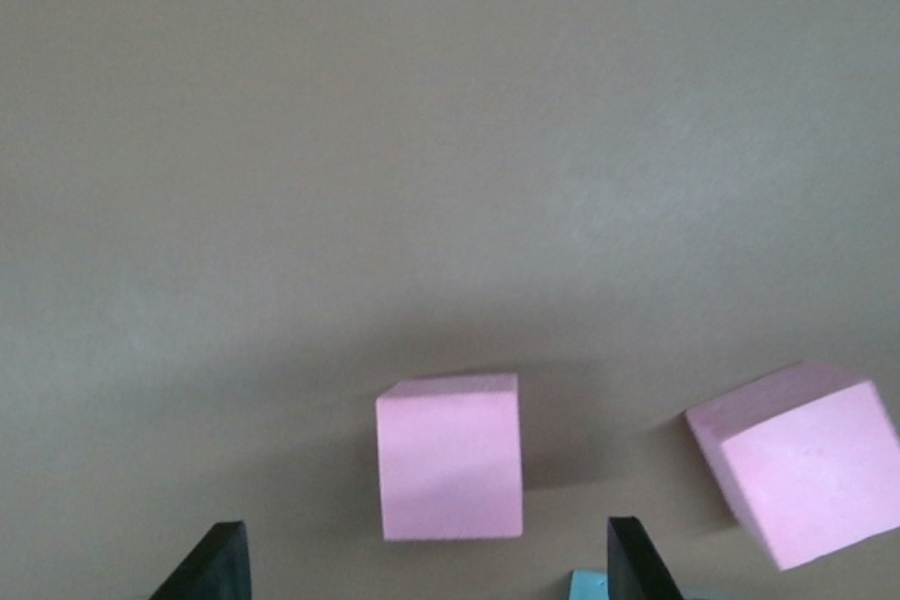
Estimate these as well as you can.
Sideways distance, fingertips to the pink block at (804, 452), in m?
0.145 to the right
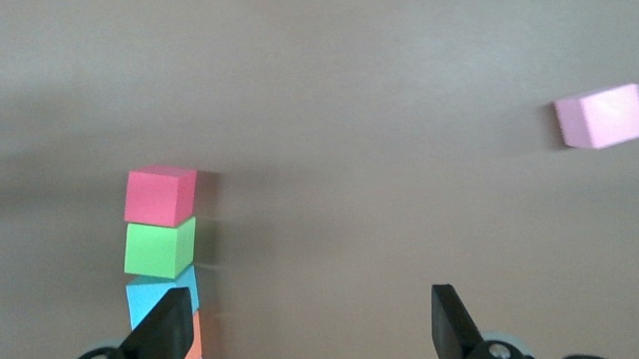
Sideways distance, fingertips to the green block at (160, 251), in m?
0.195 to the left
